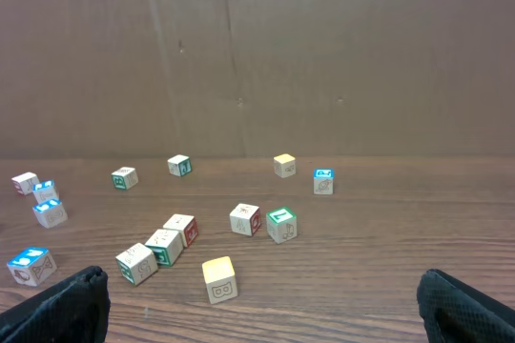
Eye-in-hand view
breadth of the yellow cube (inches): 1
